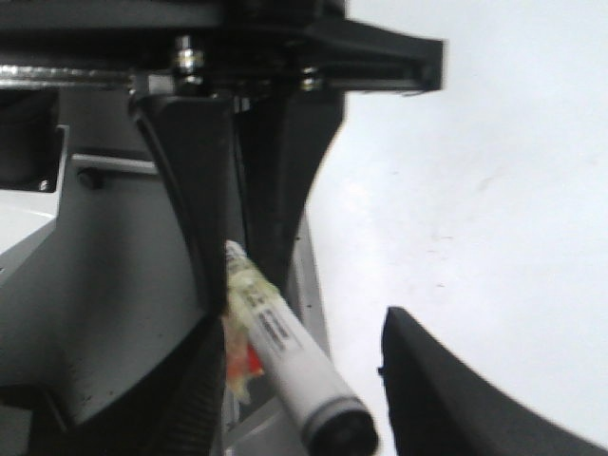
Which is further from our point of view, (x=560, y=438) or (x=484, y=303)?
(x=484, y=303)

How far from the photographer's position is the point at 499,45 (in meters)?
0.416

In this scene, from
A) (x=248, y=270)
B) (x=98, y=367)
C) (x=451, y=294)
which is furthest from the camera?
(x=98, y=367)

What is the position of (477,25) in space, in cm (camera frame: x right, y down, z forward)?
(15.7, -17.9, 43.5)

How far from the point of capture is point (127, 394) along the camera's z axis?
0.077 metres

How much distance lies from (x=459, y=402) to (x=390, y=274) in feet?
0.972

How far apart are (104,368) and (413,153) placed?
1.032 meters

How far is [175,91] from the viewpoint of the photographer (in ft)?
0.422

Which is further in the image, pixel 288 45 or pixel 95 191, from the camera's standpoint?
pixel 95 191

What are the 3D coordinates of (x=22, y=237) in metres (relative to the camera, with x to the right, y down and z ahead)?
(-0.266, 0.018, 0.438)

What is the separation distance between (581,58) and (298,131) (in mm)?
335

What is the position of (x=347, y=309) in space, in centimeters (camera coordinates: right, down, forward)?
(3.1, 7.2, 36.8)

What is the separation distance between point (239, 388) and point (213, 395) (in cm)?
3.8

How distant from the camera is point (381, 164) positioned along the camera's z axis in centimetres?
41.3

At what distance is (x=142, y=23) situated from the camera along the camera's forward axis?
11.2 centimetres

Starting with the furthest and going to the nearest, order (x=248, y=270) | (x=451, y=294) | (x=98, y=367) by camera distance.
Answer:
(x=98, y=367) → (x=451, y=294) → (x=248, y=270)

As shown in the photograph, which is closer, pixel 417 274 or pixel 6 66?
pixel 6 66

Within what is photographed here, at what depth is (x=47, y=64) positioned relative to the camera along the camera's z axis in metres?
0.120

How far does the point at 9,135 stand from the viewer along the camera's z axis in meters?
0.379

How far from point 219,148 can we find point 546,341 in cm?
27.2

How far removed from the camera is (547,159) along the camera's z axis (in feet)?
1.169

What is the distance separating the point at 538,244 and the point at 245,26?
28.9 cm

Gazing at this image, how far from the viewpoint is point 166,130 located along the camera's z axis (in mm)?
124
